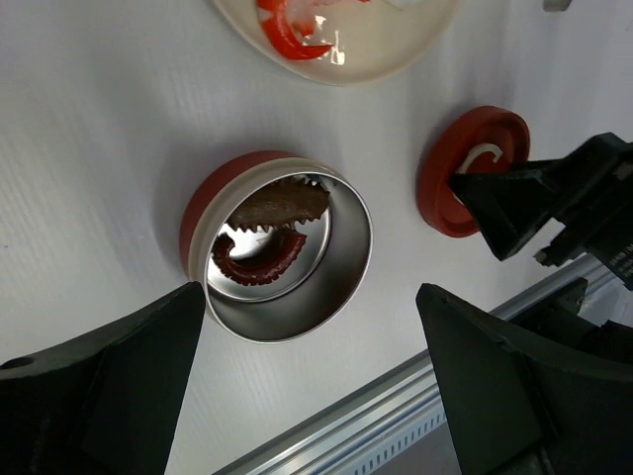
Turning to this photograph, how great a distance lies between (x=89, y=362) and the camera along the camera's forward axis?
7.3 cm

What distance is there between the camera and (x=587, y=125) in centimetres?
43.2

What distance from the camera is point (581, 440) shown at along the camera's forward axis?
0.202 ft

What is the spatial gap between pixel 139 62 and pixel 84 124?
0.04 metres

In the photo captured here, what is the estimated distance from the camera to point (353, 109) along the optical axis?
0.879 ft

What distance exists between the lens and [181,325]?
12.2 cm

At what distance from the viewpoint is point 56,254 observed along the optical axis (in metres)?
0.21

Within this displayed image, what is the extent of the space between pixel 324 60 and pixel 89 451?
227 mm

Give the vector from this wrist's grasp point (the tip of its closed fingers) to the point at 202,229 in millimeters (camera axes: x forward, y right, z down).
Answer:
(49, -58, -25)

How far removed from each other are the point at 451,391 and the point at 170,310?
87 millimetres

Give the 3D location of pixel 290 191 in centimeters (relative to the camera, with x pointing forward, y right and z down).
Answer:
(23.5, -1.7, -3.0)

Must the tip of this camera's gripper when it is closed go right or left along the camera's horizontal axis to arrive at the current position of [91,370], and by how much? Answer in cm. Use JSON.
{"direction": "left", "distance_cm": 4.2}

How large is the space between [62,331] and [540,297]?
21.30 inches

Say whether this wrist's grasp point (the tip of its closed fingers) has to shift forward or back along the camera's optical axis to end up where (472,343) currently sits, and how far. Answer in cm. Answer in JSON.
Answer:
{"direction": "back", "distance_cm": 4.9}

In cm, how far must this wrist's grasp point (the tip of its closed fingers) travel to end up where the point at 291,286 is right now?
13.7

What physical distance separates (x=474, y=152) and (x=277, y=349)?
229 millimetres

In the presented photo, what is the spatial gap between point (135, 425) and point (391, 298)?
29.8 cm

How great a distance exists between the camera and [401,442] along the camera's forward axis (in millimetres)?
482

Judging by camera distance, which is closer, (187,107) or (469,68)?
(187,107)

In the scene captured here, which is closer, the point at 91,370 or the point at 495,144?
the point at 91,370

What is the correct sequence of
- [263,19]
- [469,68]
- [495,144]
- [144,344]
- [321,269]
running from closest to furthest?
[144,344] < [263,19] < [321,269] < [469,68] < [495,144]

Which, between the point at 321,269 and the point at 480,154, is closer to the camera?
the point at 321,269

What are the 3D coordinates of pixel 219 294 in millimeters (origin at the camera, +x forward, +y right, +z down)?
(256, -66, 35)

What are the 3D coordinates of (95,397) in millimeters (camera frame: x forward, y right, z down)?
(75, -44, 31)

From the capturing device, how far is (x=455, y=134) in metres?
0.31

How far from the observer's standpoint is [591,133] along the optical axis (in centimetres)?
44.2

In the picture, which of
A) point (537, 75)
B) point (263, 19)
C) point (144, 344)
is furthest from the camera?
point (537, 75)
